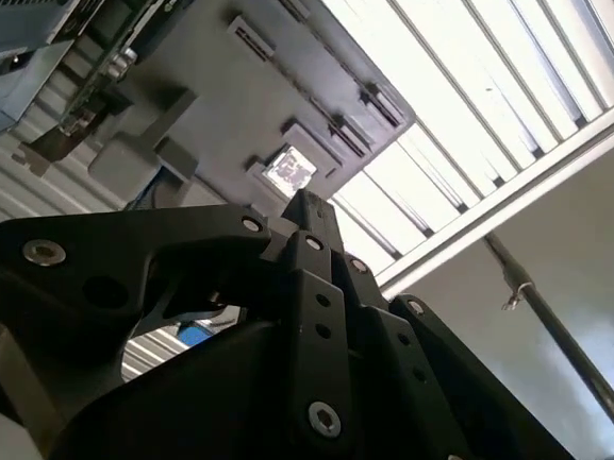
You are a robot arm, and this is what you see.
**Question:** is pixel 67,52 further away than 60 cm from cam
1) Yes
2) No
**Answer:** 2)

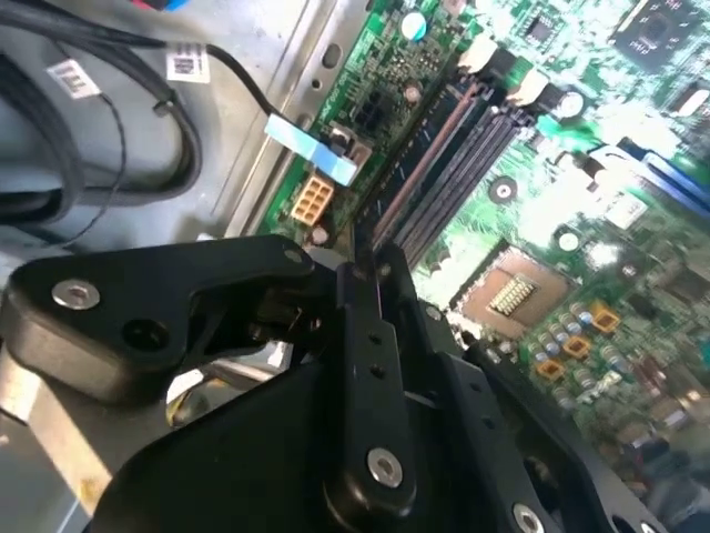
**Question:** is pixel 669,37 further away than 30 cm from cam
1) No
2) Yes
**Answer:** 1)

